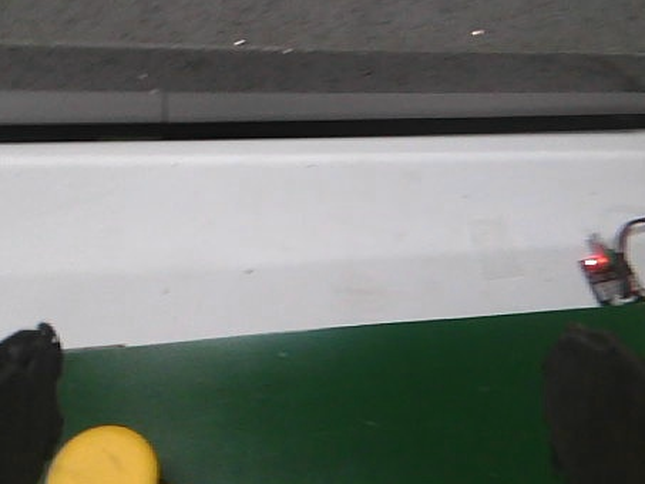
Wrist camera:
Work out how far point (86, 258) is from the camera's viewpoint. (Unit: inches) 17
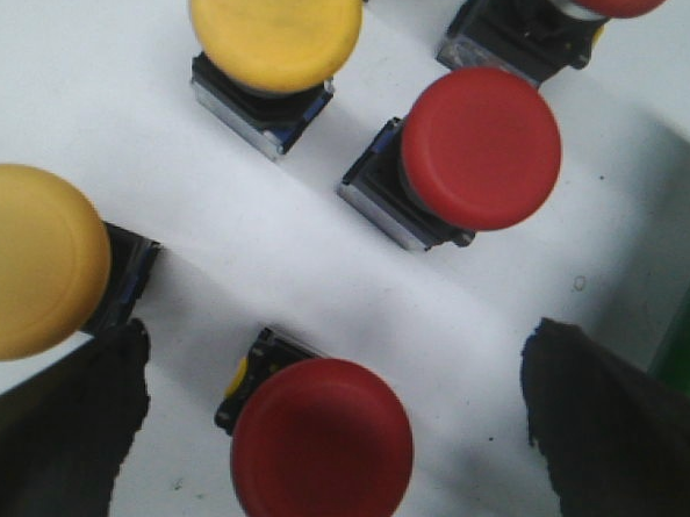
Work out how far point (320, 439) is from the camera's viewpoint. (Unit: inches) 5
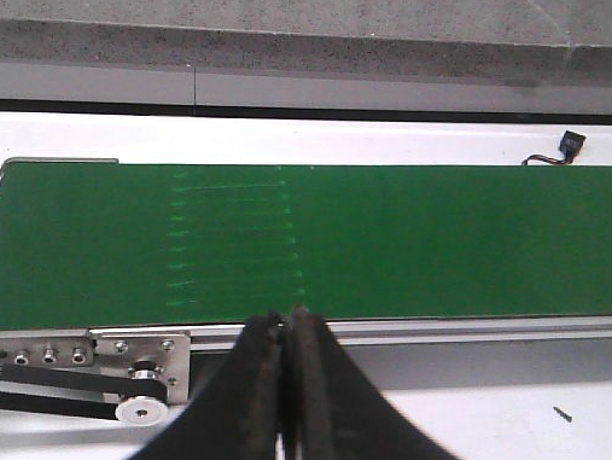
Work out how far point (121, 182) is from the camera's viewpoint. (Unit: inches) 16
